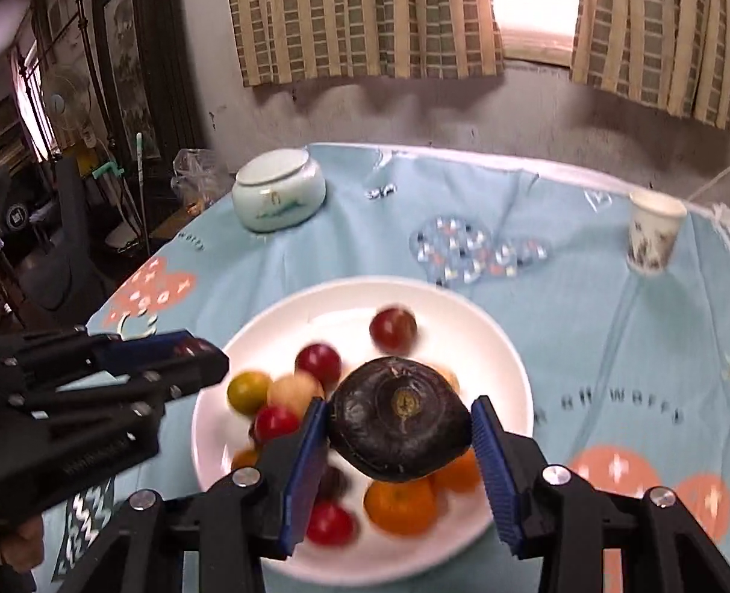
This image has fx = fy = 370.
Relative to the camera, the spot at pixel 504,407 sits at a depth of 240 mm.
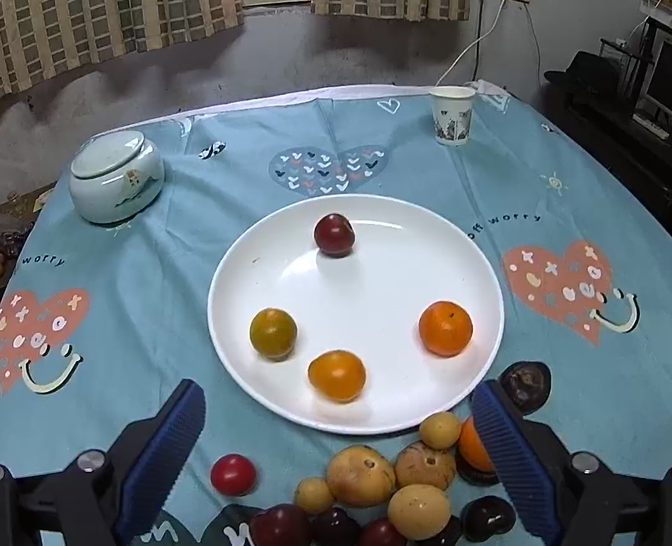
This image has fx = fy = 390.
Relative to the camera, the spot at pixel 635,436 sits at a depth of 244 mm.
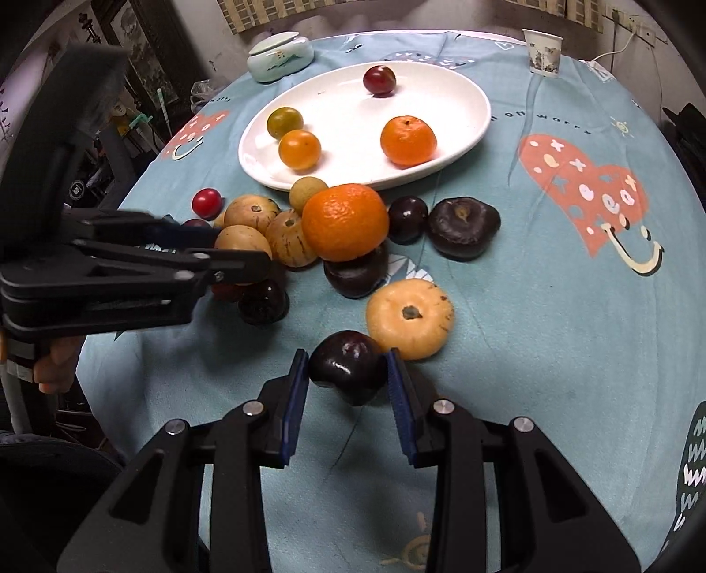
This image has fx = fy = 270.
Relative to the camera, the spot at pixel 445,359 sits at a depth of 141 mm.
